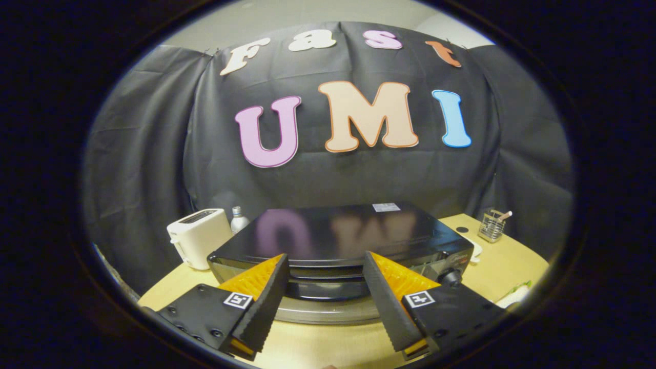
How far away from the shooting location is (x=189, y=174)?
2.115 ft

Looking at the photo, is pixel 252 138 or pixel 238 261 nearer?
pixel 238 261

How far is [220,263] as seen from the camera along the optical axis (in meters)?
0.16

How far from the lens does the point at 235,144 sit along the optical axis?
0.62 meters

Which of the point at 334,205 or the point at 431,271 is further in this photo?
the point at 334,205

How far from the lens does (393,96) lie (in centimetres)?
51.9

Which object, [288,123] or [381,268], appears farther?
[288,123]

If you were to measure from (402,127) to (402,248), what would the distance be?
1.802ft

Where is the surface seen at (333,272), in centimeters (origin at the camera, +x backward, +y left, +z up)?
(-15.2, -0.1, -9.5)

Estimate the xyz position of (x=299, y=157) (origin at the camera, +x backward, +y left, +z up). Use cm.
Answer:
(-60.6, 12.2, 14.4)

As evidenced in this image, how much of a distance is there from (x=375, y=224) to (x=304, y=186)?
0.43 metres

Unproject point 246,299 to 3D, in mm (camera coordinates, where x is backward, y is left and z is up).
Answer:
(-61, 45, -65)

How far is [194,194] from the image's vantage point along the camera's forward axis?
663 mm

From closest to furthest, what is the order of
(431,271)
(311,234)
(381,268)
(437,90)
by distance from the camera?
(381,268)
(431,271)
(311,234)
(437,90)

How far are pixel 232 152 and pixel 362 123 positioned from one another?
558mm

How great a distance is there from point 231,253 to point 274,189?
501 millimetres

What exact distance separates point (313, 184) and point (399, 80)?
2.013ft

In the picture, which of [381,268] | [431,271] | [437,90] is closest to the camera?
[381,268]

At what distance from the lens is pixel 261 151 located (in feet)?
2.03

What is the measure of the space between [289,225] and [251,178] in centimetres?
48.5

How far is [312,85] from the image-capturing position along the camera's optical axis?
53.1 cm

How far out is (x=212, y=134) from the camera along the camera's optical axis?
60.9cm

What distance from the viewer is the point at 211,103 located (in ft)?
1.88
